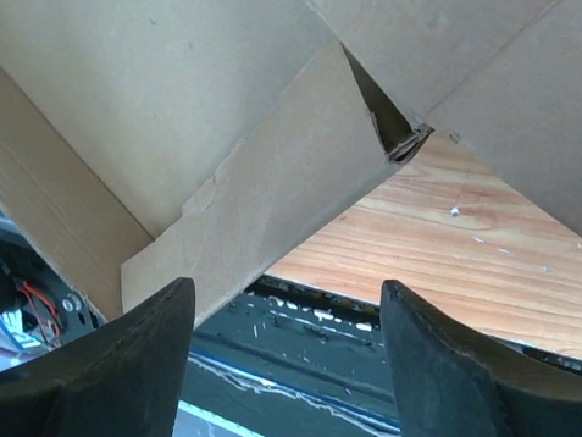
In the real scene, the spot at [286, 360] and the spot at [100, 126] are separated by 174 mm, point to point.
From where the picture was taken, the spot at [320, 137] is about 157 mm away.
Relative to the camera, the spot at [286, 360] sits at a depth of 282 mm.
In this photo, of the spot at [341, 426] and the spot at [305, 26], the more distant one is the spot at [341, 426].
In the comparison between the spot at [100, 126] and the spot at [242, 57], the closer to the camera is the spot at [242, 57].
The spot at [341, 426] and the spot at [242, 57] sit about 214 mm from each other.
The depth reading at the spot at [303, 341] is 269 mm.
